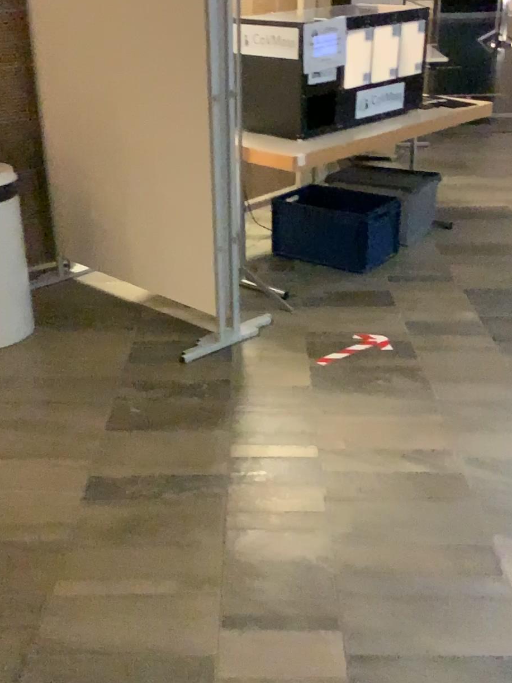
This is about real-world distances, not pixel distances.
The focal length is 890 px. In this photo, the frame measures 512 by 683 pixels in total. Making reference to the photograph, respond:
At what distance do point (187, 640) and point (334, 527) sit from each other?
608 millimetres

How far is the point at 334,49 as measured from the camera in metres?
4.17

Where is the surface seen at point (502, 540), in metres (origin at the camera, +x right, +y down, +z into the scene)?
(0.69, 0.56, 2.55)

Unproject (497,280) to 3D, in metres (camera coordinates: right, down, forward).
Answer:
(1.20, -0.31, 4.46)

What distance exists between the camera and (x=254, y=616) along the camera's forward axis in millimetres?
2277

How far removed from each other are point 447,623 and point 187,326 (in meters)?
2.06

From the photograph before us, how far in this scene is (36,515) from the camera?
8.82 feet

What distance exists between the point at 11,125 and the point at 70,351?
1.27 meters

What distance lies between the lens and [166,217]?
12.4 feet

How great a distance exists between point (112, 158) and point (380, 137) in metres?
1.37

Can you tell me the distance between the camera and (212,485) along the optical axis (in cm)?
284

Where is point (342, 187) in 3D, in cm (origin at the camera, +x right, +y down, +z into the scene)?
(48, -84, 489)

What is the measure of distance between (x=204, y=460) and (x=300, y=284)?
1.65 meters

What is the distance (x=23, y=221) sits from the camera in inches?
177

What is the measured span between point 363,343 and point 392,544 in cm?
136

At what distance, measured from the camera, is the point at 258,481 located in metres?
2.86

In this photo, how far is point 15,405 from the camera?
3337 mm

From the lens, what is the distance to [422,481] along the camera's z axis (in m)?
2.83
